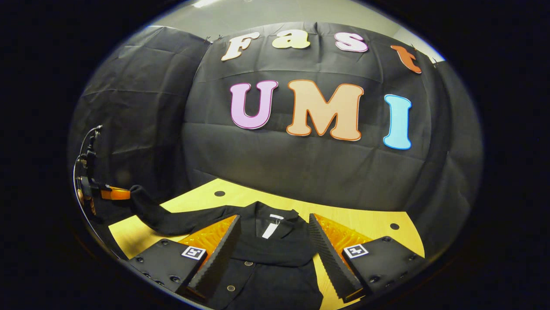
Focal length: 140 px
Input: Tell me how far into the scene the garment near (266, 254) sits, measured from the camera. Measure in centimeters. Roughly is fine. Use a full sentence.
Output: The z-distance from the camera to the garment near (266, 254) is 31 cm.
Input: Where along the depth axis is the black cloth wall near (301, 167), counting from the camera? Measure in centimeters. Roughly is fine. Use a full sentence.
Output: The distance from the camera to the black cloth wall near (301, 167) is 68 cm.
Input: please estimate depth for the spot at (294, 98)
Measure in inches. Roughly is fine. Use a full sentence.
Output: The range from the camera to the spot at (294, 98) is 25 in.
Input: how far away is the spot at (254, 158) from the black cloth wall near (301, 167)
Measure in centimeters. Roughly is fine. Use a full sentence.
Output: The spot at (254, 158) lies at a distance from the black cloth wall near (301, 167) of about 26 cm.
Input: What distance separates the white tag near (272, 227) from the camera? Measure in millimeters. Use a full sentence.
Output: The depth of the white tag near (272, 227) is 449 mm.
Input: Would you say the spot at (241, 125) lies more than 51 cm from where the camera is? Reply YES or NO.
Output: YES
